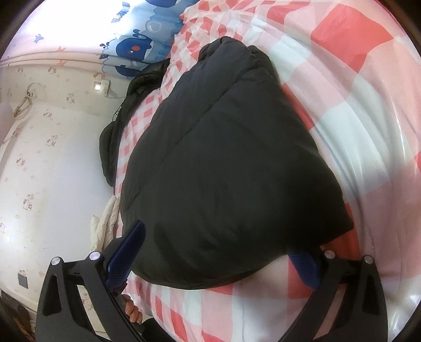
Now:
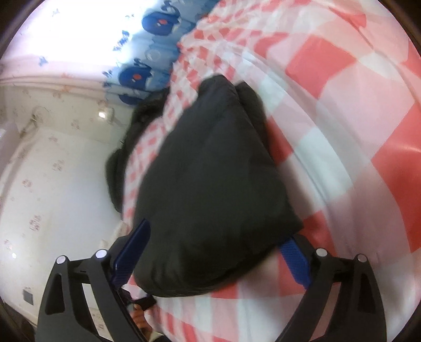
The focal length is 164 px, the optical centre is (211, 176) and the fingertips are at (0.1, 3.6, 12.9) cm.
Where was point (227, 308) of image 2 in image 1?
[222, 302]
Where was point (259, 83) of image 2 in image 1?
[271, 49]
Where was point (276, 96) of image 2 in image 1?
[292, 63]
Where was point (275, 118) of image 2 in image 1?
[290, 86]
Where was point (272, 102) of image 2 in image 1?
[286, 69]
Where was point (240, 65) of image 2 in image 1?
[248, 31]
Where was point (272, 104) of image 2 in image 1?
[286, 71]
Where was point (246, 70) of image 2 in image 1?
[255, 36]
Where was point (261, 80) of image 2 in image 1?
[273, 46]
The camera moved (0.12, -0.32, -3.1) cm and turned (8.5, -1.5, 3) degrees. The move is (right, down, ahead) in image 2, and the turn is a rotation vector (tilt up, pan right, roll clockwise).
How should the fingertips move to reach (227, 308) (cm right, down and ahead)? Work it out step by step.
Match in image 1: (222, 302)
Lens distortion: too large to triangulate
Depth by eye ≈ 13.5 cm
Right of the camera ≈ 1.8 cm
Down from the camera ≈ 14.5 cm
From the fingertips = (right, down, depth) - fingertips = (1.8, 14.5, 13.5) - (0.1, 3.6, 12.9) = (1.7, 10.9, 0.6) cm
Between the fingers? no
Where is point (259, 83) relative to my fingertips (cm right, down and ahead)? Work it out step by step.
Match in image 1: (271, 49)
Lens distortion: too large to triangulate
Depth by eye ≈ 17.2 cm
Right of the camera ≈ 5.9 cm
Down from the camera ≈ -11.5 cm
From the fingertips = (right, down, depth) - fingertips = (5.9, -11.5, 17.2) - (0.1, 3.6, 12.9) = (5.8, -15.1, 4.3) cm
Between the fingers? no
